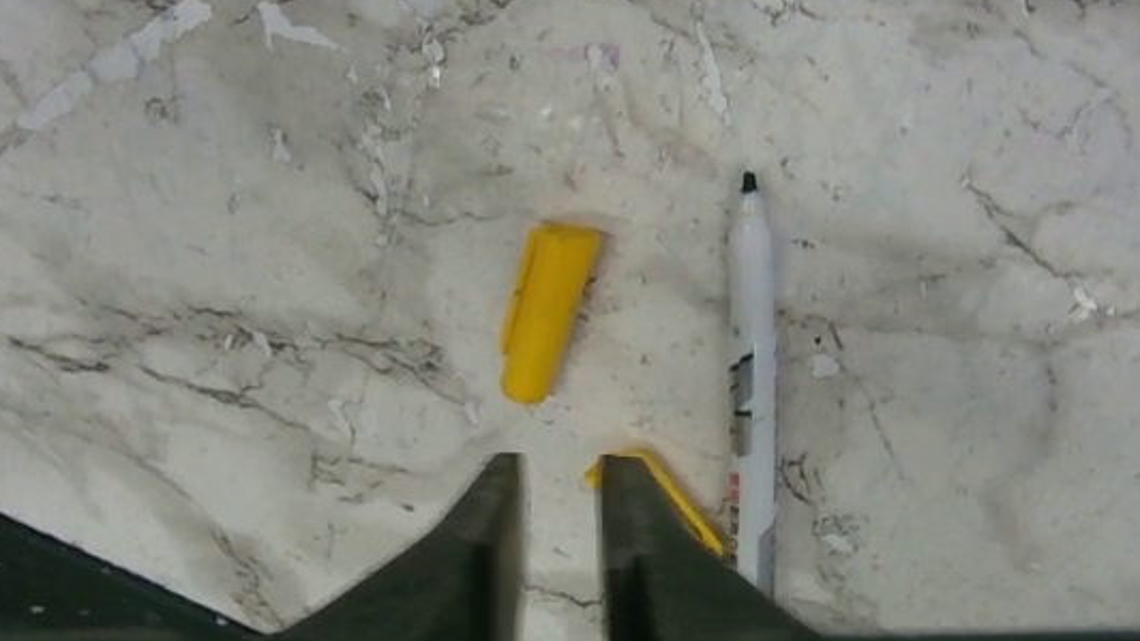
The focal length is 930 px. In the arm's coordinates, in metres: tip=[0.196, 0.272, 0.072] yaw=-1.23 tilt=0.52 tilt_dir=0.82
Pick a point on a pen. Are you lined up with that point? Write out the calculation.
Pen: at (751, 234)
Where the gripper would land: (644, 335)
Offset right in the picture ≈ 0.022 m
Offset up in the picture ≈ 0.027 m
Picture right, in the arm's axes = (cos(yaw), sin(yaw)) = (cos(-1.23), sin(-1.23)) = (0.334, -0.942)
Picture up, in the arm's axes = (-sin(yaw), cos(yaw)) = (0.942, 0.334)
Move = offset right × picture right + offset up × picture up = 0.022 × (0.334, -0.942) + 0.027 × (0.942, 0.334) = (0.033, -0.012) m
New position = tip + move = (0.196, 0.272) + (0.033, -0.012) = (0.229, 0.260) m
Distance to move = √(0.033² + (-0.012)²) = 0.035 m
Lined up (within 0.02 m)? 0.035 ≥ 0.02, so no
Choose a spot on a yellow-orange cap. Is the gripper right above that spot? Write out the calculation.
Yellow-orange cap: at (560, 243)
Where the gripper would land: (644, 335)
Offset right in the picture ≈ -0.015 m
Offset up in the picture ≈ 0.022 m
Picture right, in the arm's axes = (cos(yaw), sin(yaw)) = (cos(-1.23), sin(-1.23)) = (0.334, -0.942)
Picture up, in the arm's axes = (-sin(yaw), cos(yaw)) = (0.942, 0.334)
Move = offset right × picture right + offset up × picture up = -0.015 × (0.334, -0.942) + 0.022 × (0.942, 0.334) = (0.016, 0.021) m
New position = tip + move = (0.196, 0.272) + (0.016, 0.021) = (0.212, 0.293) m
Distance to move = √(0.016² + 0.021²) = 0.026 m
Lined up (within 0.02 m)? 0.026 ≥ 0.02, so no
